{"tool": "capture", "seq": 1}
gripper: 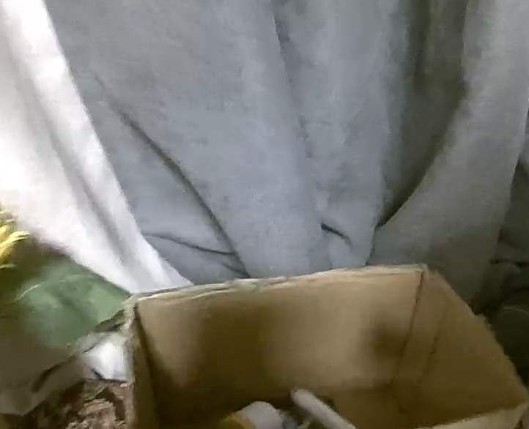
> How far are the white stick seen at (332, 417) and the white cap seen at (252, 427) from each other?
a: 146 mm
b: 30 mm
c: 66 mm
c: 66 mm
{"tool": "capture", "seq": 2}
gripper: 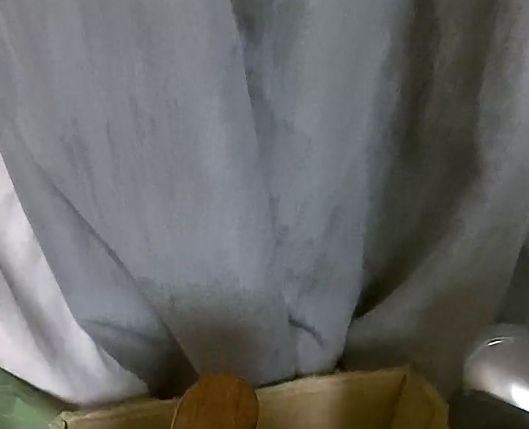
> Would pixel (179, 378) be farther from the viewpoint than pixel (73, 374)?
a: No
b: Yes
b: Yes
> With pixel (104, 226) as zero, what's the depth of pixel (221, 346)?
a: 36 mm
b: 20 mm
a: 36 mm
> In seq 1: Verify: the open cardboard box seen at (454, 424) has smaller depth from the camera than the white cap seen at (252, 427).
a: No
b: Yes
b: Yes
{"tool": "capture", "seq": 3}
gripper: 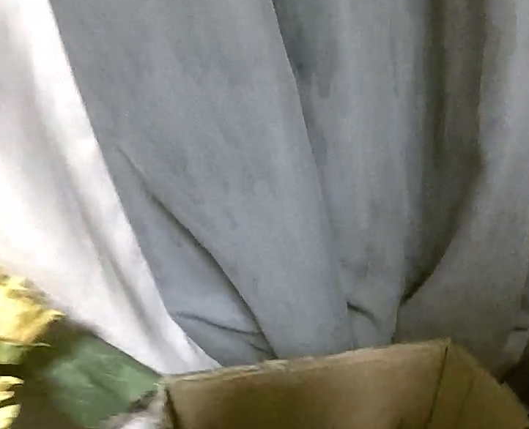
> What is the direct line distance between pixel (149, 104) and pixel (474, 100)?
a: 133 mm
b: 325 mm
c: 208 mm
c: 208 mm
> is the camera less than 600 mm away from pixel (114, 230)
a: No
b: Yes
b: Yes
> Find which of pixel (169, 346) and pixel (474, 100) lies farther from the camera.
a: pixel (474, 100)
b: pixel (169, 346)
b: pixel (169, 346)
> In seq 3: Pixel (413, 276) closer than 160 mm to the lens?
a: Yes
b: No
b: No
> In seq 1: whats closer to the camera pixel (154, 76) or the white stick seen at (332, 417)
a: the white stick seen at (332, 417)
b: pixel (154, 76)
b: pixel (154, 76)
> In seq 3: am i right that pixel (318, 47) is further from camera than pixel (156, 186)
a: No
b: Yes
a: No
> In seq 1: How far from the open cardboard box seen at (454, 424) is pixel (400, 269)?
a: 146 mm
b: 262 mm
a: 146 mm
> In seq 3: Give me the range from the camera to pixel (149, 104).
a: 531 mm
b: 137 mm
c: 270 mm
c: 270 mm
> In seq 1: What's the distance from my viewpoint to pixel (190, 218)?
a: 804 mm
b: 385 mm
b: 385 mm
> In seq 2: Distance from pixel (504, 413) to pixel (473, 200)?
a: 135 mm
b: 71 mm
a: 135 mm
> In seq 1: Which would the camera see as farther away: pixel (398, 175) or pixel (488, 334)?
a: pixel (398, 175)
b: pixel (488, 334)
a: pixel (398, 175)
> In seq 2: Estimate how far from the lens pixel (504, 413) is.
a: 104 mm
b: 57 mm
a: 104 mm
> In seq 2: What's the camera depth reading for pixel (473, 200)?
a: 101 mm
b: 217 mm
b: 217 mm
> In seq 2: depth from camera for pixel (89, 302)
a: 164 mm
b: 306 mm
b: 306 mm
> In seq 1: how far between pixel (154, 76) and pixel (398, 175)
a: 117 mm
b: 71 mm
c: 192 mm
c: 192 mm
